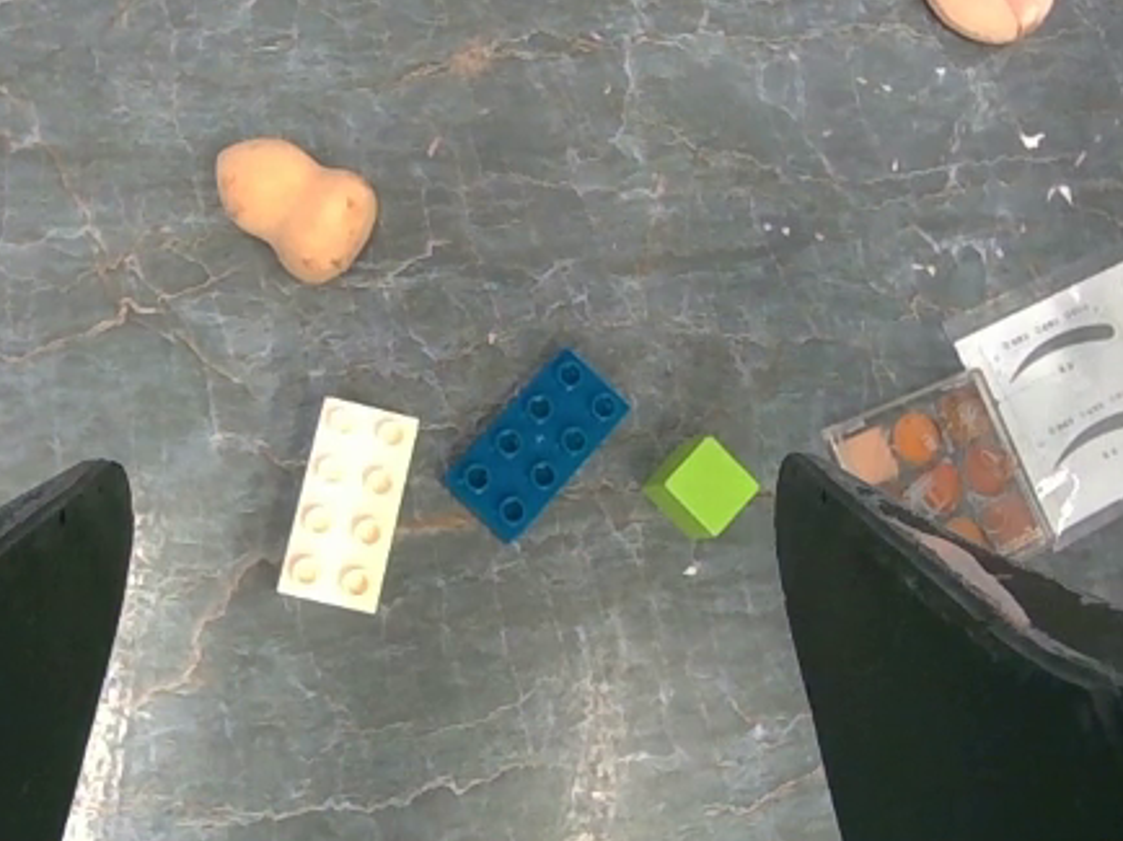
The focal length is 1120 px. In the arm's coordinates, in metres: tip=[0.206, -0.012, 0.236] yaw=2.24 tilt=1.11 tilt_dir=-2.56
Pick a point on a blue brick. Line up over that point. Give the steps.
Blue brick: at (531, 446)
Spot straight below the gripper: (346, 552)
Offset right in the picture ≈ 0.063 m
Offset up in the picture ≈ 0.036 m
Picture right, in the arm's axes = (cos(yaw), sin(yaw)) = (cos(2.24), sin(2.24)) = (-0.620, 0.784)
Picture up, in the arm's axes = (-sin(yaw), cos(yaw)) = (-0.784, -0.620)
Move = offset right × picture right + offset up × picture up = 0.063 × (-0.620, 0.784) + 0.036 × (-0.784, -0.620) = (-0.067, 0.027) m
New position = tip + move = (0.206, -0.012) + (-0.067, 0.027) = (0.139, 0.015) m
Length of the move = √((-0.067)² + 0.027²) = 0.072 m
Lined up already (within 0.02 m)? 0.072 ≥ 0.02, so no
